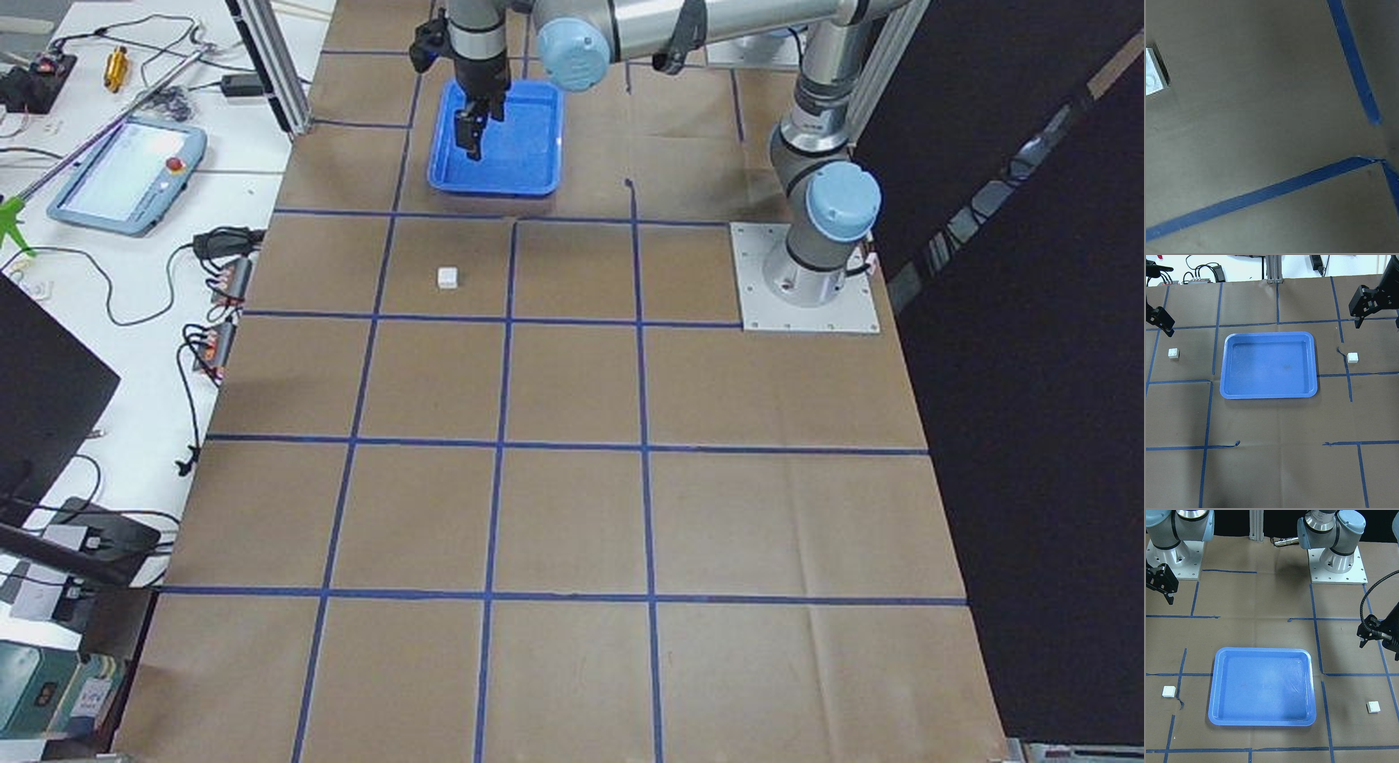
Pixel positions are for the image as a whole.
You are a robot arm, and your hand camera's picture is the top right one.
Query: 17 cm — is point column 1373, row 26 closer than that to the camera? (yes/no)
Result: No.
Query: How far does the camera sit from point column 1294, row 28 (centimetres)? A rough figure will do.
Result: 41 cm.
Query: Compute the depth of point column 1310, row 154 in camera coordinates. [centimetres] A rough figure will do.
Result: 42 cm.
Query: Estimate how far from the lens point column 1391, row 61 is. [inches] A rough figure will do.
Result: 16 in.
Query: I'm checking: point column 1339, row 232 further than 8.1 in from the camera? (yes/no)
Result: Yes.
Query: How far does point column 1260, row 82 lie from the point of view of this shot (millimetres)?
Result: 413 mm.
